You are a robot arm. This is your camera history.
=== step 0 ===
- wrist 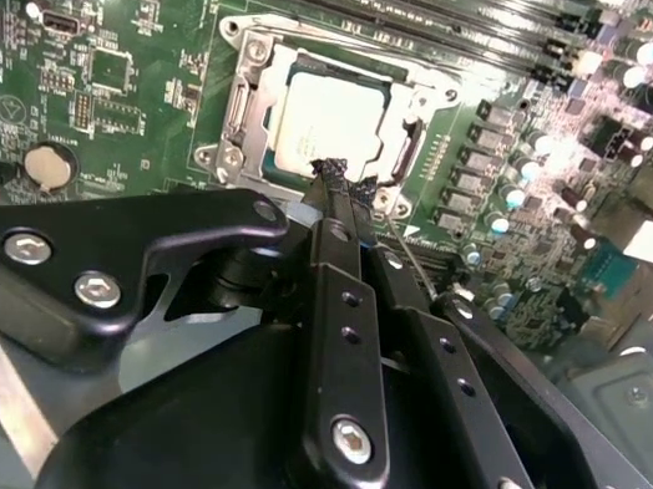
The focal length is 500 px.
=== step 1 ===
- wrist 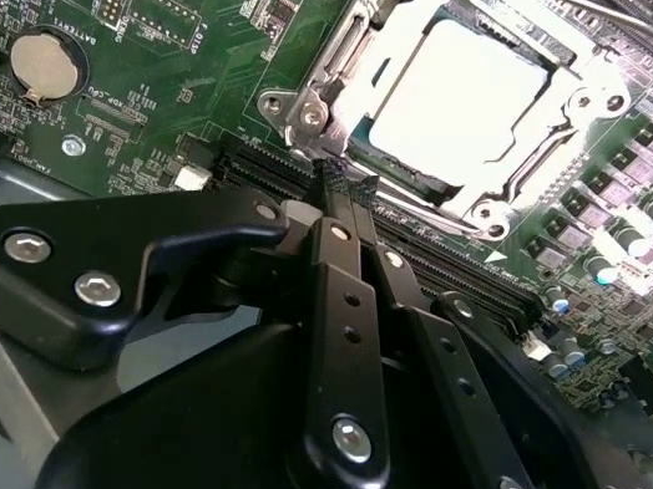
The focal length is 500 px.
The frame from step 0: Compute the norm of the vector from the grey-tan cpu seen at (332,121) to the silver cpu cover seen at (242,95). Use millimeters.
38
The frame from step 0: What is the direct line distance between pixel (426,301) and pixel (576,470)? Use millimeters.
42
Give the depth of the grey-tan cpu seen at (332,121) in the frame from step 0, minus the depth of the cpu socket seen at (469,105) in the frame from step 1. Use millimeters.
52
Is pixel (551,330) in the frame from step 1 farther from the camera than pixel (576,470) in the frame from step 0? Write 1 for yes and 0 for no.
1
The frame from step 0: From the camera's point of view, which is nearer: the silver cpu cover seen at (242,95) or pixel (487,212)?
silver cpu cover seen at (242,95)
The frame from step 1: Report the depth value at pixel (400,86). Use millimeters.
148
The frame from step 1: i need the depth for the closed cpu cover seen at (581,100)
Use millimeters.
155
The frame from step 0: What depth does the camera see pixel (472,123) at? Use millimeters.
215
